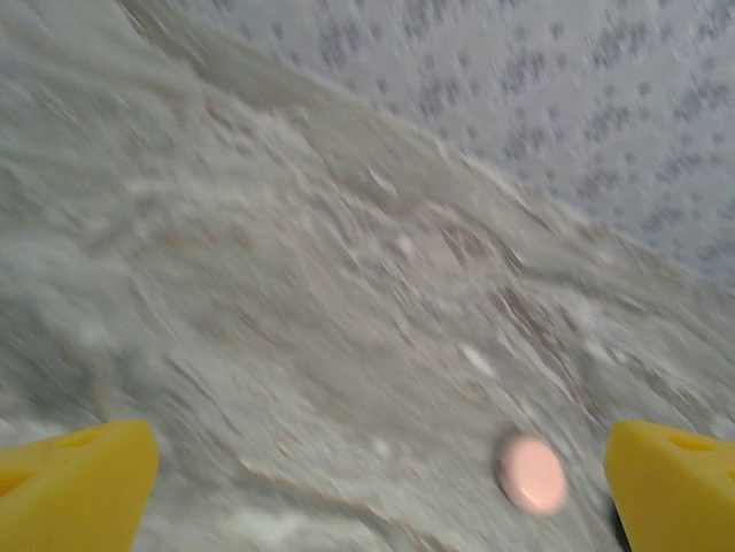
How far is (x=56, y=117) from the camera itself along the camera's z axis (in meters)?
0.30

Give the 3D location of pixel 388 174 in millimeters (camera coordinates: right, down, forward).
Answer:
(15, -97, 427)

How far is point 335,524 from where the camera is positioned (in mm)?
245

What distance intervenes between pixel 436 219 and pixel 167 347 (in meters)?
0.26

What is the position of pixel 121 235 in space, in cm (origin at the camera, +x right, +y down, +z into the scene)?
(-15.5, -2.6, 27.5)

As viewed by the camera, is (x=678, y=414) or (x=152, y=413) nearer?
(x=152, y=413)

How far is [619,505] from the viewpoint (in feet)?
0.30

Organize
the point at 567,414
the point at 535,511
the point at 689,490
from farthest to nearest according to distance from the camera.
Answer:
the point at 567,414, the point at 535,511, the point at 689,490

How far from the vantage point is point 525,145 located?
1.703 feet

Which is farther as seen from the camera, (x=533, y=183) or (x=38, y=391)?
(x=533, y=183)

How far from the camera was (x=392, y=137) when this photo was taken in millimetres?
462

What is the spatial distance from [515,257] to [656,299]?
223 mm

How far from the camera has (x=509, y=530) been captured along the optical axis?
0.29m

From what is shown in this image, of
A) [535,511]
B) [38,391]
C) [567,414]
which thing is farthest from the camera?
[567,414]

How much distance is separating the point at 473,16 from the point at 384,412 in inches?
14.22

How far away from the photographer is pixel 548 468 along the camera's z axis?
308mm

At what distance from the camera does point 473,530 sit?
0.28m

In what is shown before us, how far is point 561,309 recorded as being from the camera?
1.444 feet

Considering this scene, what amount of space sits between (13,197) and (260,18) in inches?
11.33

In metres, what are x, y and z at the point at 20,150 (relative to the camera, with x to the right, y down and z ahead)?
(-0.217, -0.078, 0.274)

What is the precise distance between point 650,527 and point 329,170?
1.152 ft

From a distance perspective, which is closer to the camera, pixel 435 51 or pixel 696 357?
pixel 435 51

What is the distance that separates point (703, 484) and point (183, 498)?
223 mm
